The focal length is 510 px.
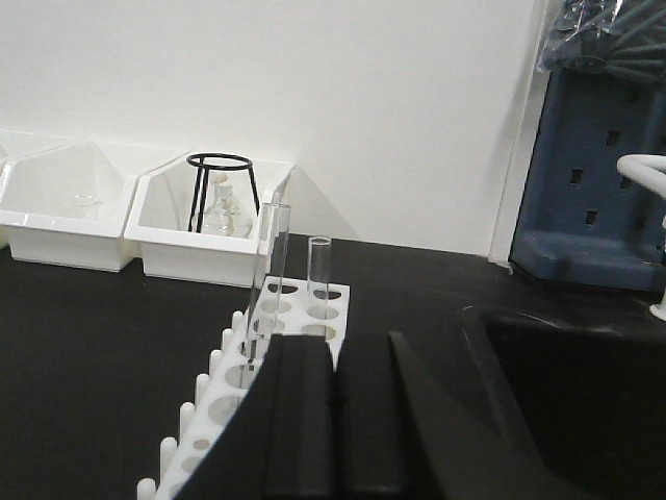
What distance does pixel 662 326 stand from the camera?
2.020 ft

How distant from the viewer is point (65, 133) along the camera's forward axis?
2.562 ft

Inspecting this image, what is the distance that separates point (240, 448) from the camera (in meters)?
0.076

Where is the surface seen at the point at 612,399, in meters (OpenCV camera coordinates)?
(0.324, 0.192, 0.599)

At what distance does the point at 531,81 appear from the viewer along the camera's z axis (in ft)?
2.313

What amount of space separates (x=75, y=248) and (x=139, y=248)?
0.238 ft

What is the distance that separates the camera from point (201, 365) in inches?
17.76

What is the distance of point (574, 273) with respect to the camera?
67.4 centimetres

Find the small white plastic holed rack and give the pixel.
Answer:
[293, 326]

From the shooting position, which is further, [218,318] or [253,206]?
[253,206]

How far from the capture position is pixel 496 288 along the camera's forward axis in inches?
26.72

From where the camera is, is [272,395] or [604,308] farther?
[604,308]

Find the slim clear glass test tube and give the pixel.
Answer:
[319, 277]

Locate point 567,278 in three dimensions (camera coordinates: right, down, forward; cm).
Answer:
(30.8, 6.0, 67.6)

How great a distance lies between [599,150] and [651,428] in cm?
35.6

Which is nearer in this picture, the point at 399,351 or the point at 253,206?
the point at 399,351

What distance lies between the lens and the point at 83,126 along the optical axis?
77.6 cm

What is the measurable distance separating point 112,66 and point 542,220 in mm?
653

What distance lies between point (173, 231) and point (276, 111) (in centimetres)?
26.6
